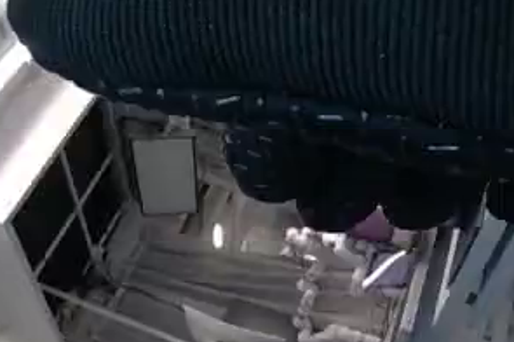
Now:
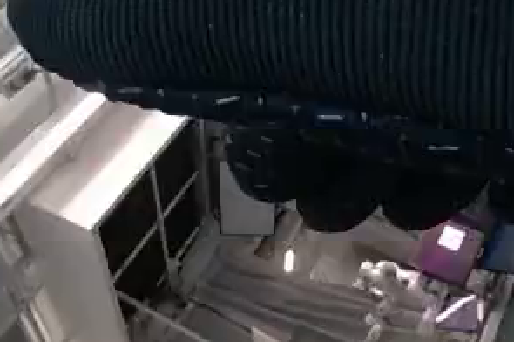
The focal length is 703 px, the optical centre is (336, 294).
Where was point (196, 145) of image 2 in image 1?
[106, 127]
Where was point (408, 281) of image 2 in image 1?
[334, 244]
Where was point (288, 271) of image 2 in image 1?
[217, 246]
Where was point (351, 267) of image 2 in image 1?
[278, 236]
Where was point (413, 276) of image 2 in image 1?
[339, 238]
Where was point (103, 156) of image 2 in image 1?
[7, 146]
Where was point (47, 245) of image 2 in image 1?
out of view
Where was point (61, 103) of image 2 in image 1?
out of view
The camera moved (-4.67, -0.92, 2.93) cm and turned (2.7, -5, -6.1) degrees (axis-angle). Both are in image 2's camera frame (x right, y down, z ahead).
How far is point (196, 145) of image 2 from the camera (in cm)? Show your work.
Same point in image 1: (106, 127)
Lens distortion: small
With the camera's turn undone = (106, 127) rotated by (-2.7, 5, 6.1) degrees = (191, 146)
Shift in x = 191 - 196 = -5 px, too small to triangulate
Depth ≈ 446.9 cm
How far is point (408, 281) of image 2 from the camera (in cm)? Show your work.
Same point in image 1: (334, 244)
Lens distortion: small
With the camera's turn undone = (334, 244) rotated by (-2.7, 5, 6.1) degrees = (399, 280)
Shift in x = 399 - 408 = -9 px, too small to triangulate
Depth ≈ 370.2 cm
